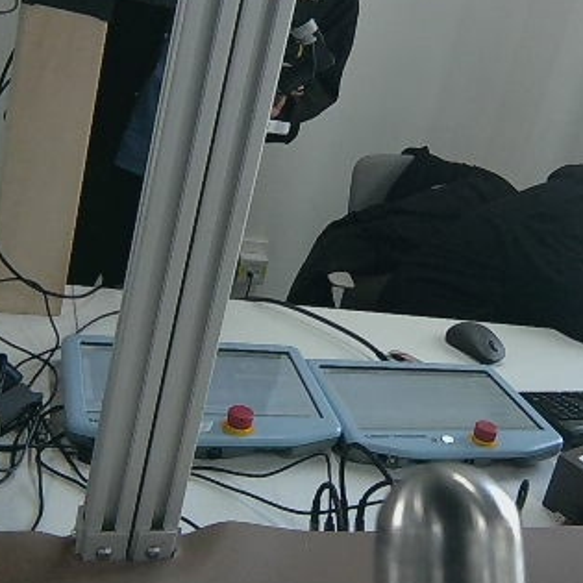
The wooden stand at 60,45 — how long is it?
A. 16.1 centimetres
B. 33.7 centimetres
B
